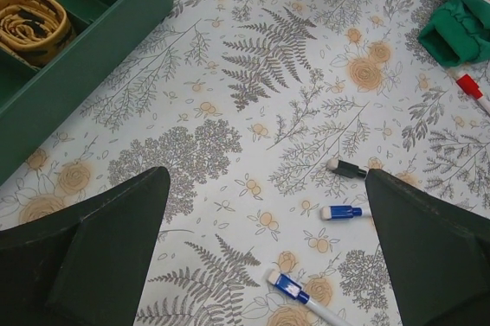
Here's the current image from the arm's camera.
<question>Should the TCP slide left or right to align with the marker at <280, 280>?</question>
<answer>right</answer>
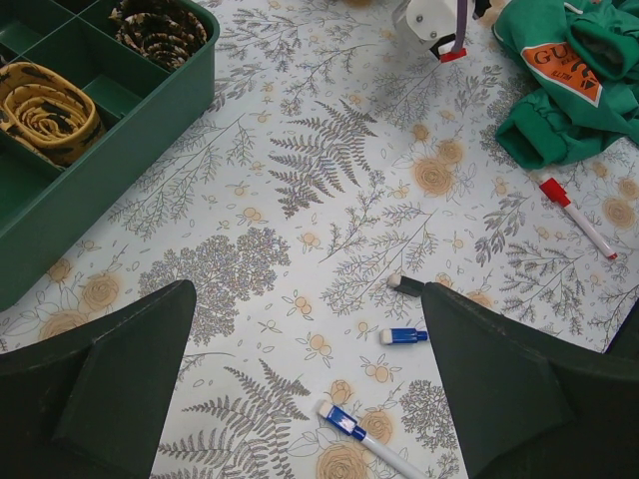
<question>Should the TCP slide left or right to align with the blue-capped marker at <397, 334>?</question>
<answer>right</answer>
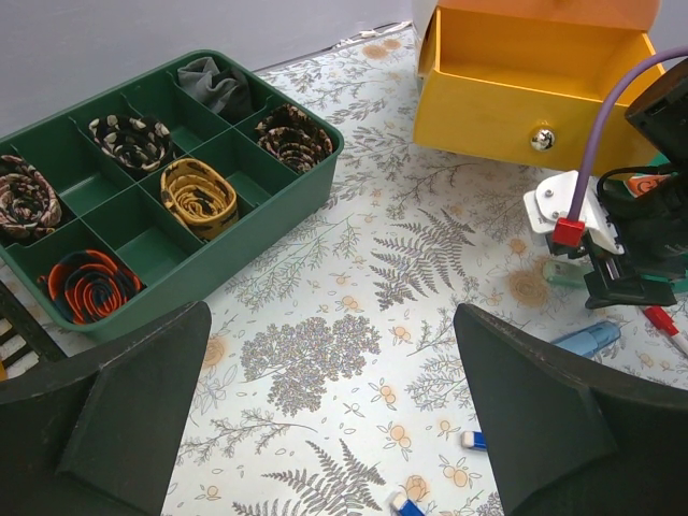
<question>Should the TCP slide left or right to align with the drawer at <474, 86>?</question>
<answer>right</answer>
